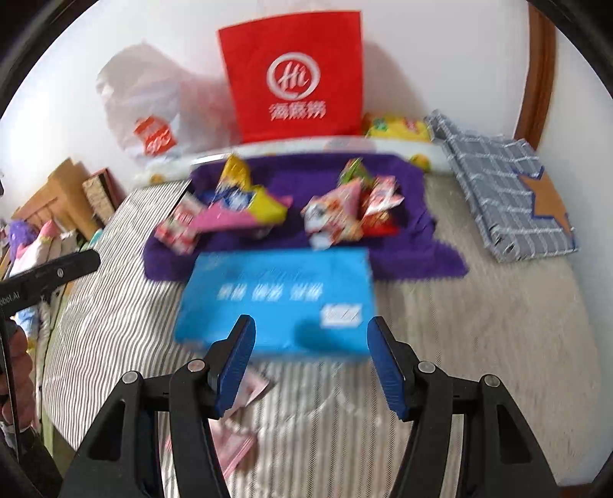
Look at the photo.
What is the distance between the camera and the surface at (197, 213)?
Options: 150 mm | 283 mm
283 mm
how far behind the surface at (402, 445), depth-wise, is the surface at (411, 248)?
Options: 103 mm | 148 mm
103 mm
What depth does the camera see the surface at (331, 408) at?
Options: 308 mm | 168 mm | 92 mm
168 mm
